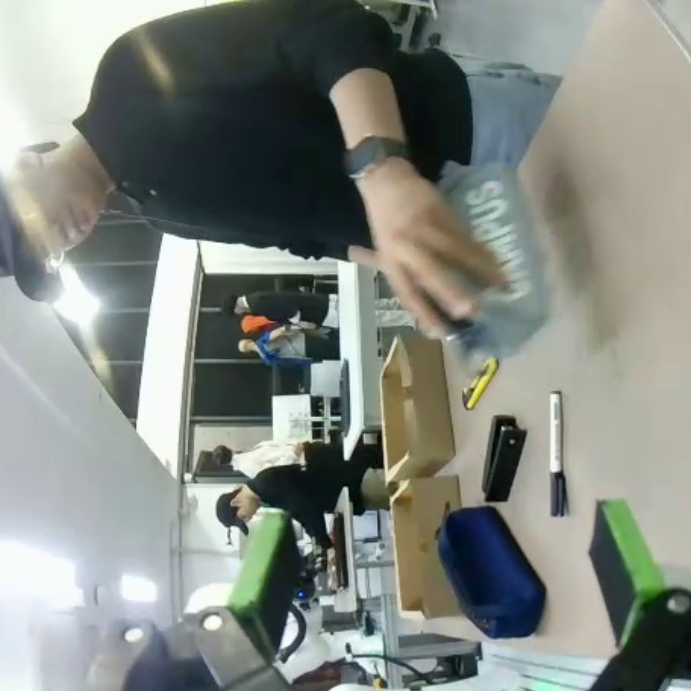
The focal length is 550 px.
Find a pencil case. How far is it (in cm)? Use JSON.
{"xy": [491, 569], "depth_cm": 67.0}
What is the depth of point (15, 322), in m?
2.112
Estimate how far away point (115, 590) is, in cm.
329.9
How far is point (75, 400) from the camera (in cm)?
287.1
